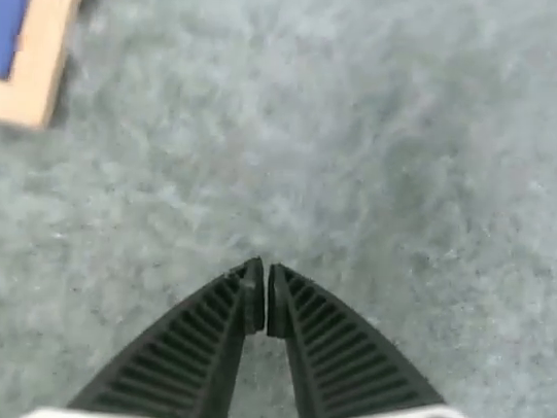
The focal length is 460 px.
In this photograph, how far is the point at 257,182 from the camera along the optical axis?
0.140m

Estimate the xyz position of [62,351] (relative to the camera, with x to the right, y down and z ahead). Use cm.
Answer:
(-5.7, 3.7, 12.7)

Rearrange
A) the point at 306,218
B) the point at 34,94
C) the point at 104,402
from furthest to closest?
the point at 306,218
the point at 34,94
the point at 104,402

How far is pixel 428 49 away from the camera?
15.6cm

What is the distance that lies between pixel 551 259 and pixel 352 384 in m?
0.115

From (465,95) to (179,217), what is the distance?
105mm

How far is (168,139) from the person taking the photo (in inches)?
5.35

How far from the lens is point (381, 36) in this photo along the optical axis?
0.501ft

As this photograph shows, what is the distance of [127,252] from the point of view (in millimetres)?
131

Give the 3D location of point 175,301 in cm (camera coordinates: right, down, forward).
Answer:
(-2.9, 2.6, 13.3)

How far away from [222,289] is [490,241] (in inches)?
3.83

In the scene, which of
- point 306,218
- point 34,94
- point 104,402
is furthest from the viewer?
point 306,218

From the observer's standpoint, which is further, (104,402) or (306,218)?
(306,218)

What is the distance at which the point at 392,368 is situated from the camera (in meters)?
0.086

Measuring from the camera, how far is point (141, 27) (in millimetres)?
136

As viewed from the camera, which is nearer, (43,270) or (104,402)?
(104,402)

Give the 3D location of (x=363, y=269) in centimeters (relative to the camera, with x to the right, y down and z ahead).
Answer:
(2.7, 1.9, 14.5)

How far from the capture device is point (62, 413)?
74 millimetres

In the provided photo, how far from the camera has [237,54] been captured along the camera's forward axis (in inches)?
5.60

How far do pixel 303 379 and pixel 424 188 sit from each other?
8.6 cm

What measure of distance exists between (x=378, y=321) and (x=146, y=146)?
0.088m

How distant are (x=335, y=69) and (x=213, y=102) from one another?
4.1cm
